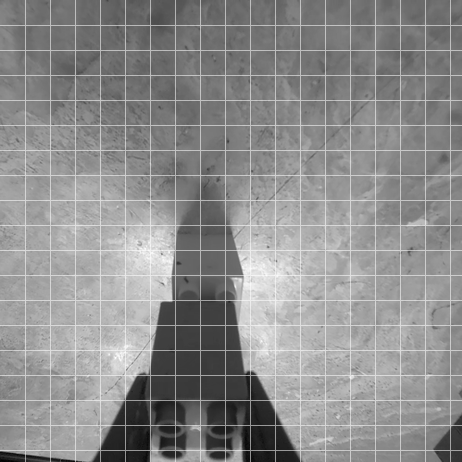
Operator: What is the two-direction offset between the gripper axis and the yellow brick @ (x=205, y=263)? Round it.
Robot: Right 0 cm, up 2 cm
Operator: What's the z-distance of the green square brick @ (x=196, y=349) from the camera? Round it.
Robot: 9 cm
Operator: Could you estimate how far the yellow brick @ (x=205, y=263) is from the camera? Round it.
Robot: 13 cm
